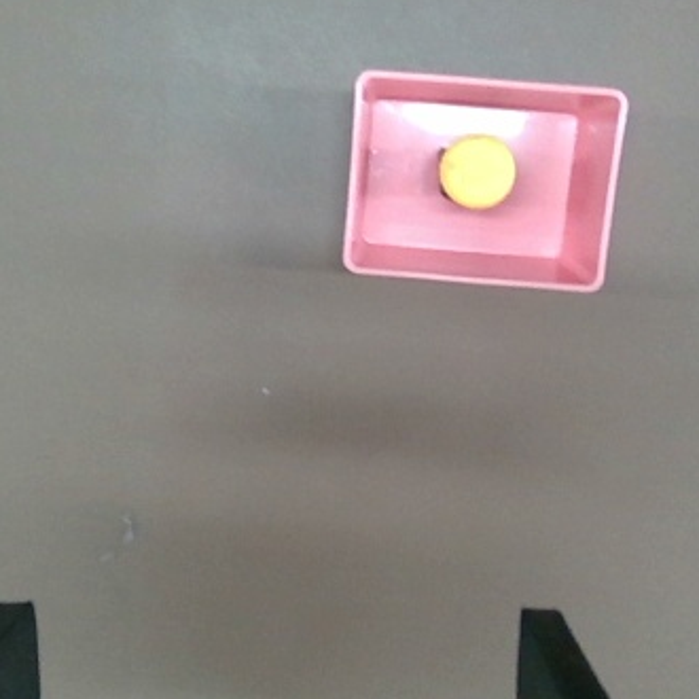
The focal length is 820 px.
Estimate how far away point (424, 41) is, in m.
0.499
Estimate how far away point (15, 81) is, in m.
0.511
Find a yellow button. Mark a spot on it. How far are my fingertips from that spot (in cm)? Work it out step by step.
Where the fingertips would meet: pixel (286, 630), depth ≈ 16.4 cm
Yellow button: pixel (477, 170), depth ≈ 42.8 cm
Ahead = object depth - fingertip depth = 42.8 - 16.4 = 26.4 cm
Right of the fingertips ≈ 8.3 cm
Down from the fingertips ≈ -14.4 cm
Distance = √(ahead² + right² + down²) = √(26.4² + 8.3² + (-14.4)²) = 31.2 cm
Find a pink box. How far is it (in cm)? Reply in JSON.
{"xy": [543, 242], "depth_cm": 52.1}
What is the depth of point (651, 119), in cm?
50.3
